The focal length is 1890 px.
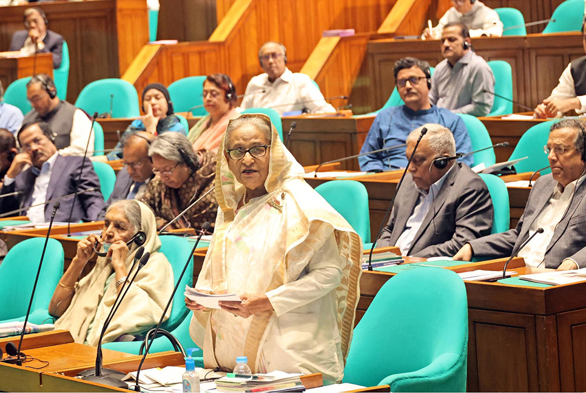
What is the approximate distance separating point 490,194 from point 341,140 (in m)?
5.03

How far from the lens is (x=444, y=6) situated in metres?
17.2

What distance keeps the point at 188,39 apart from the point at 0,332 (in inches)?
465

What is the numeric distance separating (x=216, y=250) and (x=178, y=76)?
11.4 metres

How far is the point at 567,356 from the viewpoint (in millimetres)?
5685

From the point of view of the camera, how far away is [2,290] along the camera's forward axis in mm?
8078

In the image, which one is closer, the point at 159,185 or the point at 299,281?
the point at 299,281

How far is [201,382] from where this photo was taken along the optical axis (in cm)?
494

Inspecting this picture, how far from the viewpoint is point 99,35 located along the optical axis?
1715 cm

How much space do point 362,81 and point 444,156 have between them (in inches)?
327

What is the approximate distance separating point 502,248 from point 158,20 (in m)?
11.4

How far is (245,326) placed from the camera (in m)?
5.12

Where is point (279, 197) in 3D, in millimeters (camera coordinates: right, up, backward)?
(-38, -3, -5226)

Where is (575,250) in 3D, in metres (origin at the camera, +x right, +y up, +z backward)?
(1.02, -0.20, -6.81)

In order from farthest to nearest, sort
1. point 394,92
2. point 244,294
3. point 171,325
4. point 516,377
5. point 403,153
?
point 394,92, point 403,153, point 171,325, point 516,377, point 244,294

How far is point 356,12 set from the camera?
57.6ft

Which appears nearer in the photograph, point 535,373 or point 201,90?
point 535,373

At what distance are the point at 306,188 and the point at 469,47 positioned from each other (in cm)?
773

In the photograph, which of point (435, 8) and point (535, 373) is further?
point (435, 8)

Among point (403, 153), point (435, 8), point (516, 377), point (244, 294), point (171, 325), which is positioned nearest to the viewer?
point (244, 294)

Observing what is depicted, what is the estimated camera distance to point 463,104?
12707mm

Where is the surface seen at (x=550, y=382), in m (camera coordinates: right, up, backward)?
(0.77, -0.55, -5.62)

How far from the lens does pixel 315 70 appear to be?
15.8 meters
